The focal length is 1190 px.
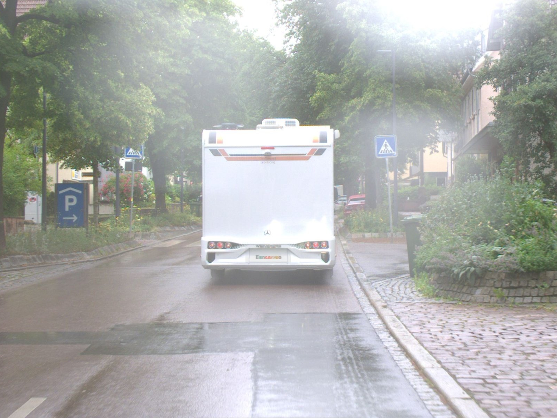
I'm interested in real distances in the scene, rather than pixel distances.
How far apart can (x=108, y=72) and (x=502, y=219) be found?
47.4 feet

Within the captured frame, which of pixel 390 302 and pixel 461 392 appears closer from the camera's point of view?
pixel 461 392

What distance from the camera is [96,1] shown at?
26586mm

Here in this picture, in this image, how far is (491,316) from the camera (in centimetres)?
1428

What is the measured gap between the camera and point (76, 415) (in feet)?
27.3

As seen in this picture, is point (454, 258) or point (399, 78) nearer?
point (454, 258)

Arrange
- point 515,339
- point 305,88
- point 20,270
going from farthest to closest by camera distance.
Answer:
1. point 305,88
2. point 20,270
3. point 515,339

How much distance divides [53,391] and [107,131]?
25.0 metres

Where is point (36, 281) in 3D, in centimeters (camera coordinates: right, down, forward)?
(-443, 132, 2180)

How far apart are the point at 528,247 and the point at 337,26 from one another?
29.7 meters

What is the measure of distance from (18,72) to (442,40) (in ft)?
68.8

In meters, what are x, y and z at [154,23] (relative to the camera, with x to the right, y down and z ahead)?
(-2.70, -4.02, 26.05)

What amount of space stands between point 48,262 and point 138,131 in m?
9.03

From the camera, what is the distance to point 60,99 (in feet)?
111

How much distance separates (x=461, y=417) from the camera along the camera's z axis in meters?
7.96

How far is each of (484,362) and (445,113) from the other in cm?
3281

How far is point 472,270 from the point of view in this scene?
1581 cm

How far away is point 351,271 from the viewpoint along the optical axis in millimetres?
23085

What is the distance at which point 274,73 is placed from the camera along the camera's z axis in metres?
47.6

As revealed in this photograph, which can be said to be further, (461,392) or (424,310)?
(424,310)

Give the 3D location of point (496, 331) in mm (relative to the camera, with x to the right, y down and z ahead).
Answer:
(2332, 1302, 12754)

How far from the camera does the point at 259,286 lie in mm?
19429

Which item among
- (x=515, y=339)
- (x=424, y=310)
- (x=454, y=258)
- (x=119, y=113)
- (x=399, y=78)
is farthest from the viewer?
(x=399, y=78)
